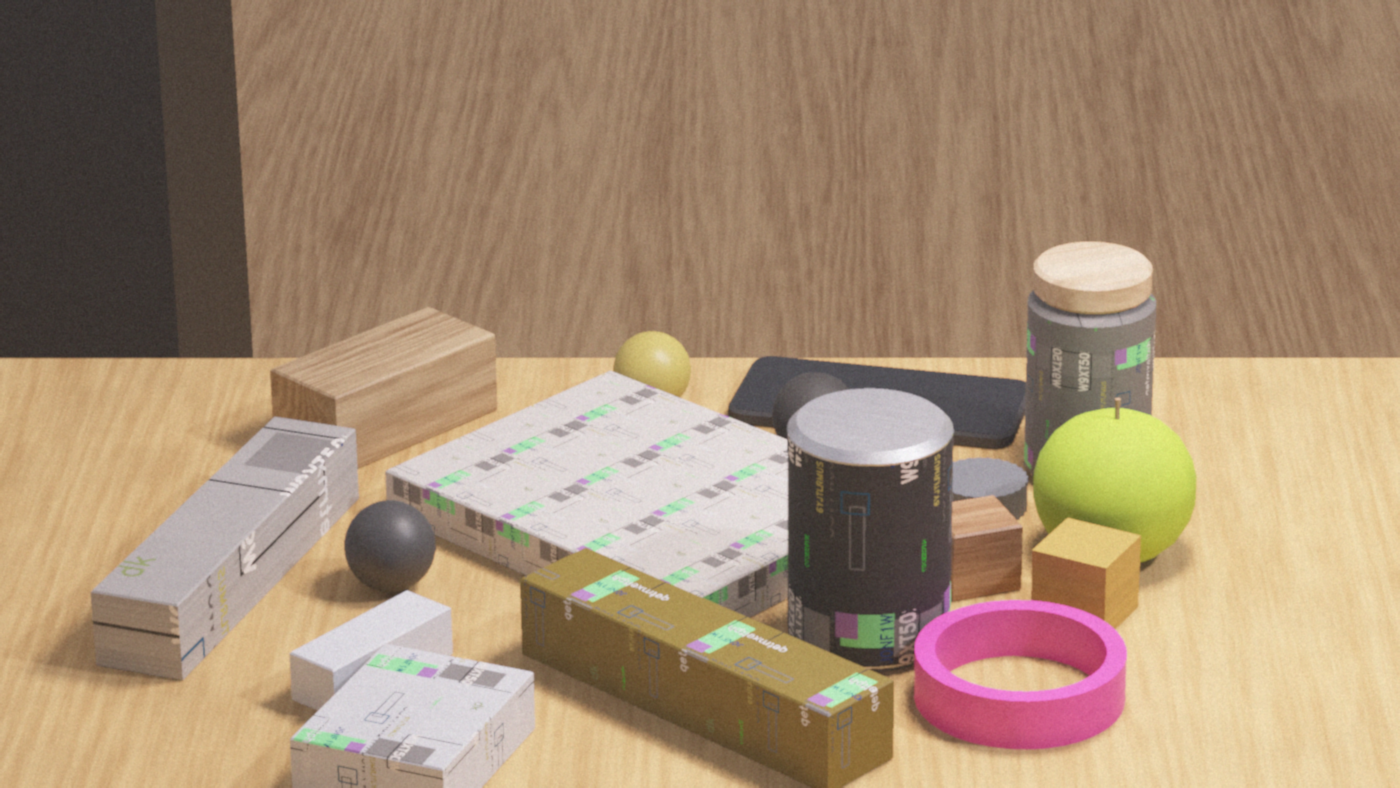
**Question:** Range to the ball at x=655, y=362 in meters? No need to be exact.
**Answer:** The camera is 2.1 metres from the ball at x=655, y=362.

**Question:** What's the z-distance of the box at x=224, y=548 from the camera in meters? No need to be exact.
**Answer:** Roughly 1.9 metres.

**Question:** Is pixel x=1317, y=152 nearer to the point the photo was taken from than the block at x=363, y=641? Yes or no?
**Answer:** no

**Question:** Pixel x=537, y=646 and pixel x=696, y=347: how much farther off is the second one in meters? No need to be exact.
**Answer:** My estimate is 2.0 metres.

